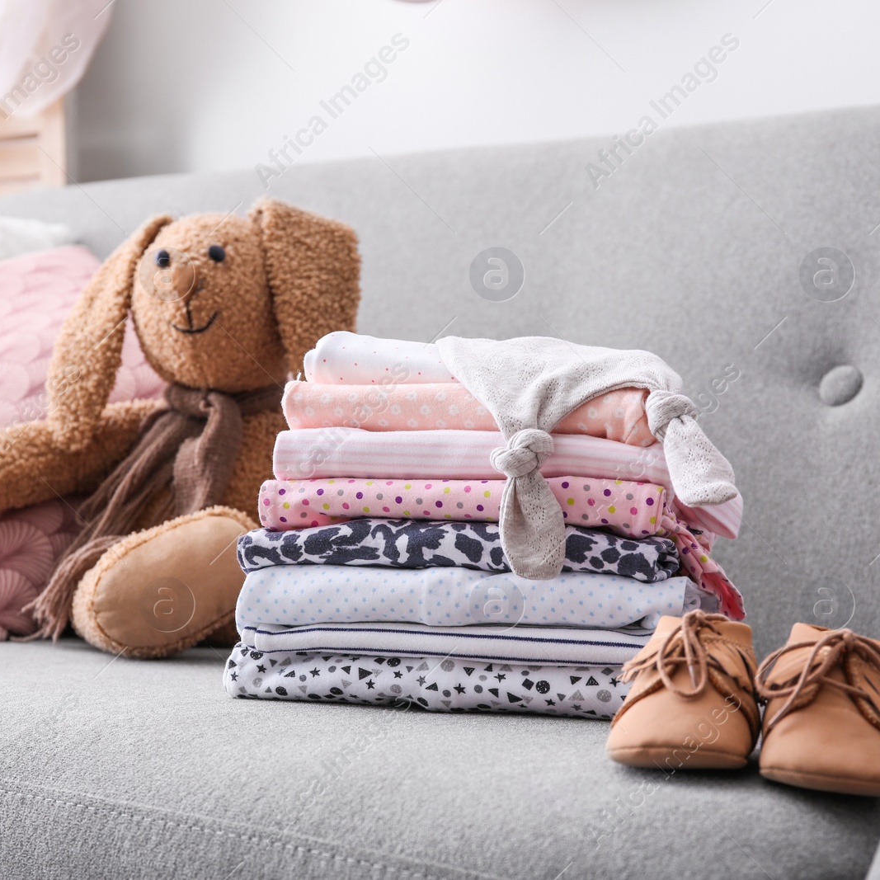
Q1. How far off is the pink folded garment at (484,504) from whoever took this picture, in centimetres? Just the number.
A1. 74.0

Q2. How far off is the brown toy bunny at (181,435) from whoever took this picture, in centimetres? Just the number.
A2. 96.9

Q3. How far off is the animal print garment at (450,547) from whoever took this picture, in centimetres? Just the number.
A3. 74.1

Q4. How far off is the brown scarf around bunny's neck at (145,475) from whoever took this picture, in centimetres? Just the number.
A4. 96.1

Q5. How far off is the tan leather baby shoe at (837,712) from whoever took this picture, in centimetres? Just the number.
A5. 61.8

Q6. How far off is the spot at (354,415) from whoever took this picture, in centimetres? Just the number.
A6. 78.3

